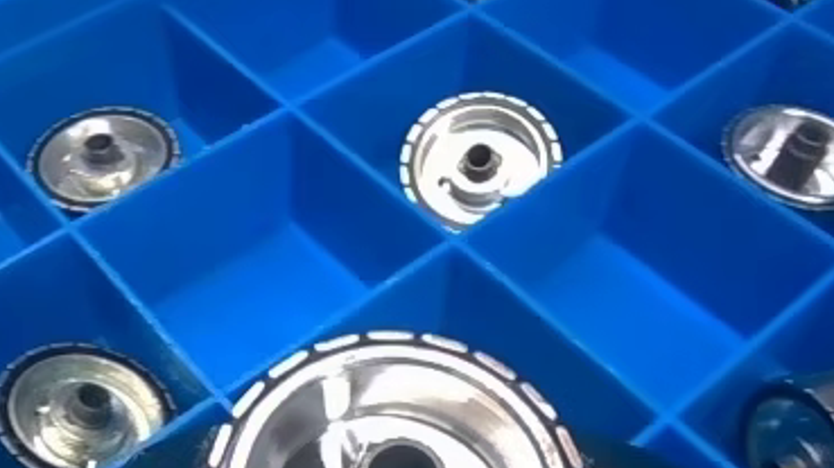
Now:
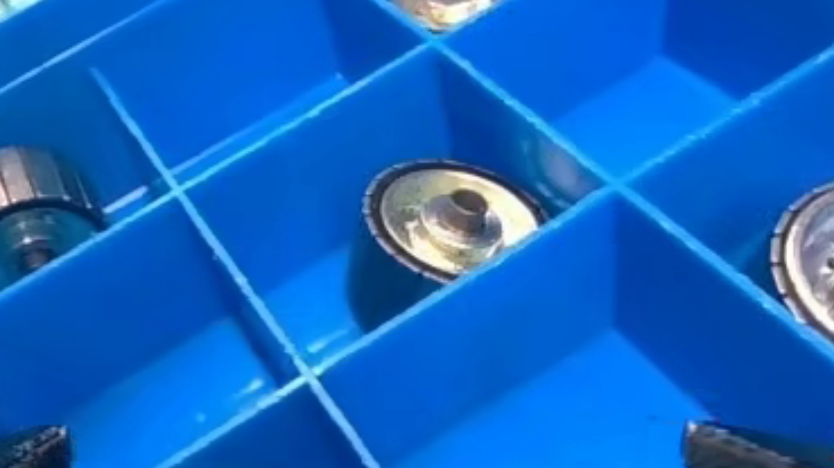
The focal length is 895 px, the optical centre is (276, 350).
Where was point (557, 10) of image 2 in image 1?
[188, 197]
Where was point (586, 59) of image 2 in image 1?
[220, 235]
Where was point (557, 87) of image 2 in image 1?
[194, 258]
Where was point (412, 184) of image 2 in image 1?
[43, 373]
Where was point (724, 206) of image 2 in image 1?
hidden
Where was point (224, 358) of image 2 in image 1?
out of view
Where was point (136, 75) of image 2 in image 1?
out of view
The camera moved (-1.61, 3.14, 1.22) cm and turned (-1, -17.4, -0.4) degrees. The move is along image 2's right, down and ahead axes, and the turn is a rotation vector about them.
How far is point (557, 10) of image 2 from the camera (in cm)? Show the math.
In image 1: (188, 197)
Lens distortion: small
Without the rotation = (188, 197) rotated by (1, 17.4, 0.4) degrees = (464, 178)
Shift in y = 178 − 10 = 168 px
Pixels from centre = 178 − 350 = -172 px
Depth = (focal length × move down − pixels from centre × move ahead) ÷ shift = (895 × 3.14 − (-172) × 1.22) ÷ 168 = (2810.3 − (-209.84)) ÷ 168 = 3020.14 ÷ 168 = 18.0 cm
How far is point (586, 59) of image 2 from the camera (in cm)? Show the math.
In image 1: (220, 235)
Lens distortion: small
Without the rotation = (220, 235) rotated by (1, 17.4, 0.4) degrees = (497, 216)
Shift in y = 216 − 59 = 157 px
Pixels from centre = 216 − 350 = -134 px
Depth = (focal length × move down − pixels from centre × move ahead) ÷ shift = (895 × 3.14 − (-134) × 1.22) ÷ 157 = (2810.3 − (-163.48)) ÷ 157 = 2973.78 ÷ 157 = 18.9 cm
